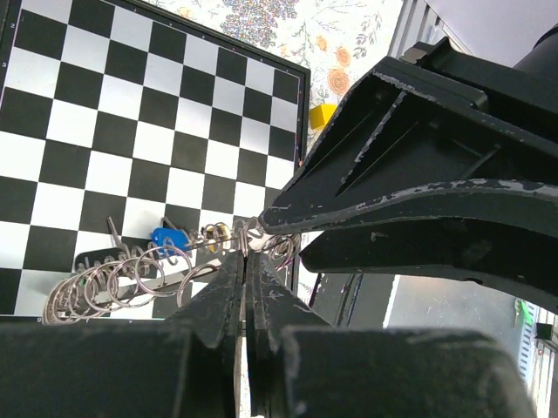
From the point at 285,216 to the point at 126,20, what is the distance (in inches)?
11.85

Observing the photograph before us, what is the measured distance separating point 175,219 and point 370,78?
0.248 m

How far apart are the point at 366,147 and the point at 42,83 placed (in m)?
0.292

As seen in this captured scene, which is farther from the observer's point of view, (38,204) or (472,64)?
(38,204)

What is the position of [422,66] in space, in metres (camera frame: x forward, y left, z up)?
(0.145, -0.054, 0.054)

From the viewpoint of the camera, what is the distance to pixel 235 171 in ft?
1.289

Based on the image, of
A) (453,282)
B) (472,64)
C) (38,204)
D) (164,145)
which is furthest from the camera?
(453,282)

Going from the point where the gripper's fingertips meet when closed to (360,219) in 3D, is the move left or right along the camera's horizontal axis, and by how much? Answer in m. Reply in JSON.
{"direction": "right", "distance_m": 0.042}

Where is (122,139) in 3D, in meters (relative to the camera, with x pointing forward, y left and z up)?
(0.333, 0.143, 0.063)

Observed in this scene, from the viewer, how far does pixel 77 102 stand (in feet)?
1.033

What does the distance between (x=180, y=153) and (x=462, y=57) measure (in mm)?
274

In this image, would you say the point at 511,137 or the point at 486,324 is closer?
the point at 511,137

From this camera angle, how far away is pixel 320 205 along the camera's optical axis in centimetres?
15.4

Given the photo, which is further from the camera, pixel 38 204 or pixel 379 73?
pixel 38 204

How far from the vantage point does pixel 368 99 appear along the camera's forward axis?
0.519 feet

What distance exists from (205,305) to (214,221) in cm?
28.9

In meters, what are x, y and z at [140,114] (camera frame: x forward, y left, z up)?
(0.345, 0.130, 0.089)

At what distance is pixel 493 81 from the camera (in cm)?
13.0

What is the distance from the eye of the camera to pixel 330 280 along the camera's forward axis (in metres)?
0.469

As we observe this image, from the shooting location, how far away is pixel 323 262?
188mm

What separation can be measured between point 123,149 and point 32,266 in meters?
0.123

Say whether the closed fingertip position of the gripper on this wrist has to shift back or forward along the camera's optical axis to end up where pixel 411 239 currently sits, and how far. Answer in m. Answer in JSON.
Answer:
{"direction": "forward", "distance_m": 0.025}

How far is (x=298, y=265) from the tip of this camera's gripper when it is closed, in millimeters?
280

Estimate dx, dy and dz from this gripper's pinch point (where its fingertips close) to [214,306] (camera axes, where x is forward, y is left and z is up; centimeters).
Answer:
(-6.2, 0.4, -0.2)

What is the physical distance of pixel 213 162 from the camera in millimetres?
380

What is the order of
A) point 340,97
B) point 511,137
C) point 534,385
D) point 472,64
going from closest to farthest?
point 511,137, point 472,64, point 340,97, point 534,385

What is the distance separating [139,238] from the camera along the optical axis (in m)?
0.331
